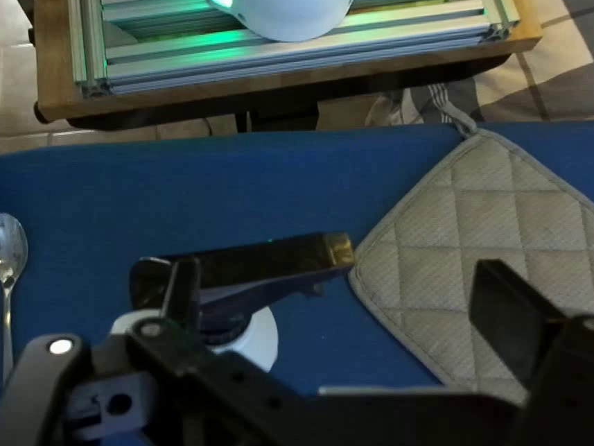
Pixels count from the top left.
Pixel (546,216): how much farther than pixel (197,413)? ~14.7 in
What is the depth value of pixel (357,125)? ~57.6 in
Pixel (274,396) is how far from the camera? ~3.4 in
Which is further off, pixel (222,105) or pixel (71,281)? Pixel (222,105)
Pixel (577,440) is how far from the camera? ~3.1 in
